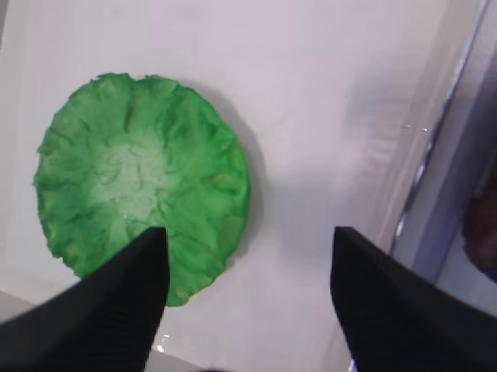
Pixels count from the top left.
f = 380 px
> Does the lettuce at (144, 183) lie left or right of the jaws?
Left
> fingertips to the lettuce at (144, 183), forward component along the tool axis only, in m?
~0.074 m
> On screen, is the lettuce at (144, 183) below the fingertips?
No
